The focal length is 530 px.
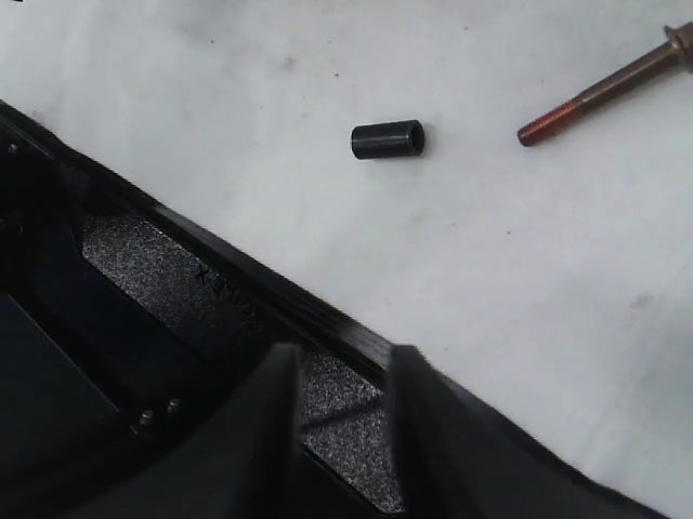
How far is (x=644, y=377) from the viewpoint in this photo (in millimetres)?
215

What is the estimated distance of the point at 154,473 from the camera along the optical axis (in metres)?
0.069

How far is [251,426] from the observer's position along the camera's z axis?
0.081m

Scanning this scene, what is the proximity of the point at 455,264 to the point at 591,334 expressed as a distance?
66 millimetres

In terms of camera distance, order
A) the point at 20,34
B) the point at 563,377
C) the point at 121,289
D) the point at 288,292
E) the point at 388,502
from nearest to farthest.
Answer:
the point at 563,377, the point at 388,502, the point at 288,292, the point at 121,289, the point at 20,34

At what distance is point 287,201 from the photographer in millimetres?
310

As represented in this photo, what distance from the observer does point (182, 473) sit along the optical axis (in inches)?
2.69

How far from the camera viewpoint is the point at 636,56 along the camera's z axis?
0.680 ft

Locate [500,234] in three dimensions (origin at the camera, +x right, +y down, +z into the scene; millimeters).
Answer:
(70, -1, 243)

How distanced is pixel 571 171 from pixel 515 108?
0.119 feet

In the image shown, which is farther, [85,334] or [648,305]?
[85,334]

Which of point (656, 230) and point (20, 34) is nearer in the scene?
point (656, 230)

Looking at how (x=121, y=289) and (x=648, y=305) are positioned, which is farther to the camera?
(x=121, y=289)

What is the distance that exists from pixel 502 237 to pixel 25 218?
1.320 feet

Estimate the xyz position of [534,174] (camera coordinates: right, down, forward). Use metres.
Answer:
(0.081, -0.027, 0.232)

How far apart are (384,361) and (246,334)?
93 mm

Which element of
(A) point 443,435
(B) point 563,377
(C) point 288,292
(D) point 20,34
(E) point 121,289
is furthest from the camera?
(D) point 20,34

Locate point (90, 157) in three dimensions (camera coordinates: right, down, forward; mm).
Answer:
(-199, -61, 413)

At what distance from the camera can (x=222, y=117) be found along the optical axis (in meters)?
0.333

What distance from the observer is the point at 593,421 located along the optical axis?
0.228 metres

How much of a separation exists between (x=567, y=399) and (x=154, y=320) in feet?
0.883

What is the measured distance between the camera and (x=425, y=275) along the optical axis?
266mm

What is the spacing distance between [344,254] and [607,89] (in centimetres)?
14.8
